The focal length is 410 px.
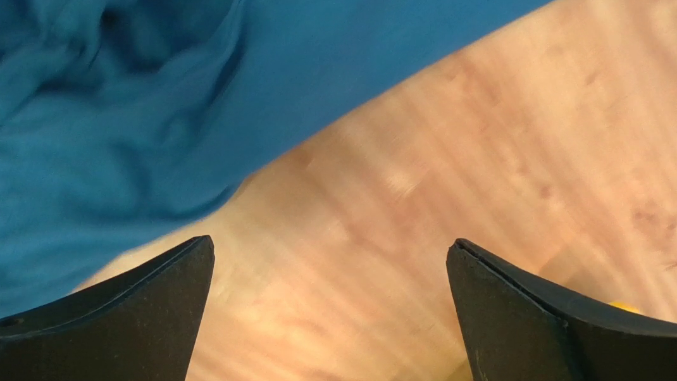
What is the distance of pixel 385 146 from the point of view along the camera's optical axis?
257 mm

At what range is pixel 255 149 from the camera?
0.227 m

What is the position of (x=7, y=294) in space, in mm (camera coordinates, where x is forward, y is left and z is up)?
(201, 168, -53)

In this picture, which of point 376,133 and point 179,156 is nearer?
point 179,156

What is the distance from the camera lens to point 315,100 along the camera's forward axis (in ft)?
0.763

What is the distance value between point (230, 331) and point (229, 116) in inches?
5.28

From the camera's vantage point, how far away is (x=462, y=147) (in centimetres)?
27.2

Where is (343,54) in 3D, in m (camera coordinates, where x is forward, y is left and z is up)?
(0.230, -0.003, 0.076)

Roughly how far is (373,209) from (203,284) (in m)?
0.142

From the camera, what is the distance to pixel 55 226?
0.661ft

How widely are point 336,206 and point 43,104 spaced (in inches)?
6.29

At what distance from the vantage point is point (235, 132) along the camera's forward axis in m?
0.219

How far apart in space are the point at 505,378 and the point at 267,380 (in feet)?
0.674

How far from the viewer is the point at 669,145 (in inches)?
12.84

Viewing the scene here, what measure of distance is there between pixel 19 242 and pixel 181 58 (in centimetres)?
12.2

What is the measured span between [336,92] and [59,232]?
0.164 metres

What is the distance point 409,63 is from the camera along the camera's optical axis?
0.247m

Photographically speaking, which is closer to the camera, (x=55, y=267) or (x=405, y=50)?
(x=55, y=267)

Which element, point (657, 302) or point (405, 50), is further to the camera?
point (657, 302)

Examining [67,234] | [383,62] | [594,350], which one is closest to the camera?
[594,350]

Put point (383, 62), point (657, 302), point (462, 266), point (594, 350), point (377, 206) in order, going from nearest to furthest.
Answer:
point (594, 350)
point (462, 266)
point (383, 62)
point (377, 206)
point (657, 302)

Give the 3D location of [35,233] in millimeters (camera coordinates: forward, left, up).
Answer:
(199, 152, -21)

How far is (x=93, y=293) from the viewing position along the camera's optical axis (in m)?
0.093
